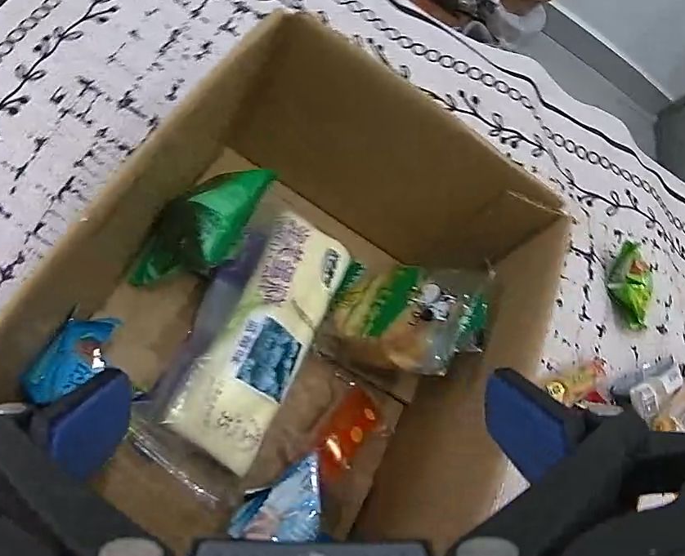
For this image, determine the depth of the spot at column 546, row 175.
Roughly 0.386m.
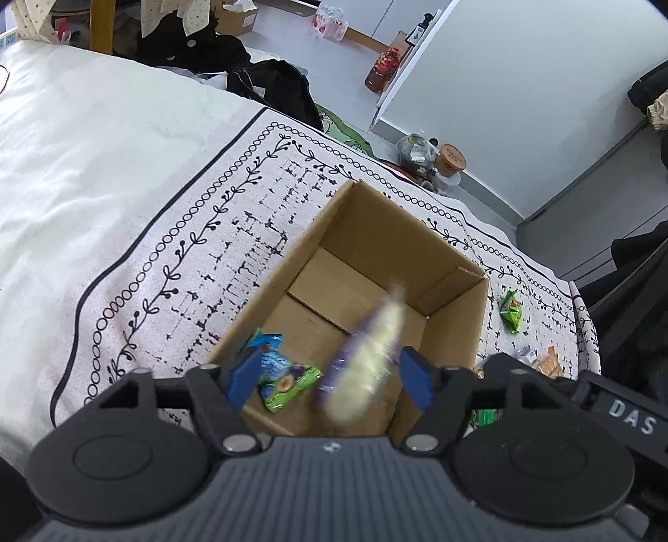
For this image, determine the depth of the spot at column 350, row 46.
Roughly 1.724m.
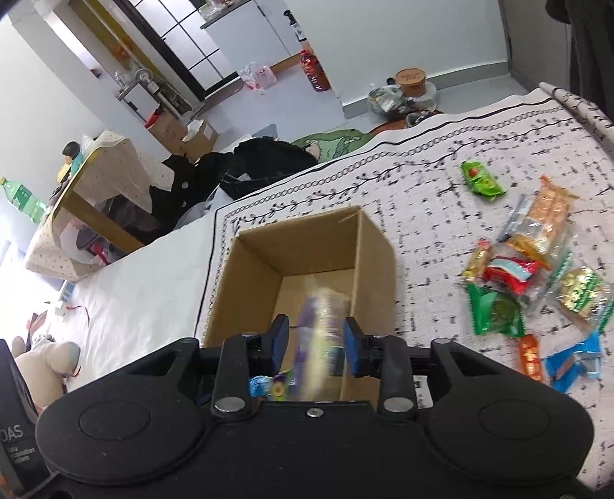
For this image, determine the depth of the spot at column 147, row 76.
Roughly 2.082m.
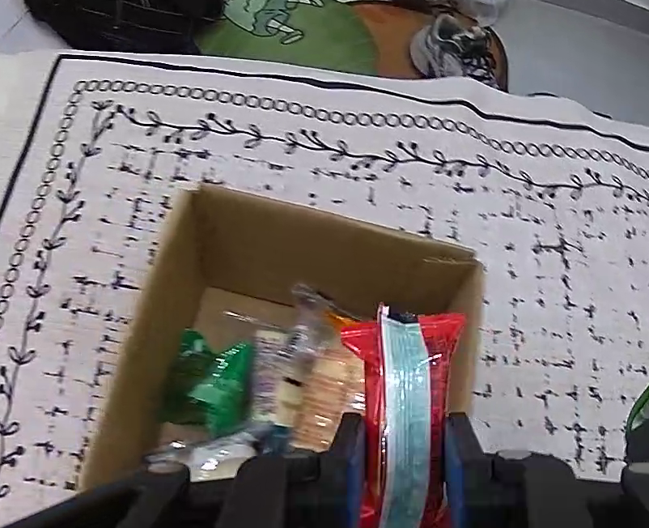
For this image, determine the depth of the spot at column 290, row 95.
Roughly 0.439m.
